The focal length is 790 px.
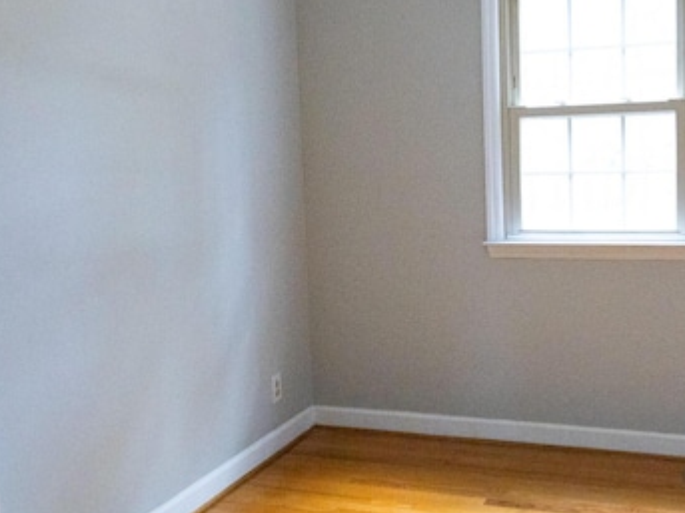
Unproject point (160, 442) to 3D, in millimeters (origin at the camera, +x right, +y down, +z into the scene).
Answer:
(-640, 657, 2904)

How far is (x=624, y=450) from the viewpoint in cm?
335

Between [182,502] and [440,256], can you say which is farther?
[440,256]

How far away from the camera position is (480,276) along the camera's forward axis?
3.52 meters

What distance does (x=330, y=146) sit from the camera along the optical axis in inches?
147

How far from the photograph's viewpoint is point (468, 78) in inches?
134

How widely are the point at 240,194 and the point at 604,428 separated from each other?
185 cm

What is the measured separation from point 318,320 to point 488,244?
94 cm

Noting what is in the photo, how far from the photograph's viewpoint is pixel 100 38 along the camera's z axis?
258cm

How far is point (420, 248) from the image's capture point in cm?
362

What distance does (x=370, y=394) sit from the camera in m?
3.82

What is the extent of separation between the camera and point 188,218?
304 centimetres

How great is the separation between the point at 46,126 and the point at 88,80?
24 centimetres

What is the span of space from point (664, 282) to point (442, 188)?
103cm

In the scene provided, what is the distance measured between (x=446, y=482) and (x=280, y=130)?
1.69 metres

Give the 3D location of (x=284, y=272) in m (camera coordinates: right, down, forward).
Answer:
(-0.26, 0.07, 3.69)

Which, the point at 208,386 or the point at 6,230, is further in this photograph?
the point at 208,386

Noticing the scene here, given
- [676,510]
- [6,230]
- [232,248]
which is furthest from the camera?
[232,248]

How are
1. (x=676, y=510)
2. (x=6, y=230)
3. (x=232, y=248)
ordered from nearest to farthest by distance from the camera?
(x=6, y=230) < (x=676, y=510) < (x=232, y=248)

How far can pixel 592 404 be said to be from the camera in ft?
11.1

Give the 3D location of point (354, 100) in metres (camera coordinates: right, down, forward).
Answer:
(0.06, -0.72, 3.64)

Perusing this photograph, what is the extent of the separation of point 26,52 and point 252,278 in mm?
1422

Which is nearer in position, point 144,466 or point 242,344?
point 144,466
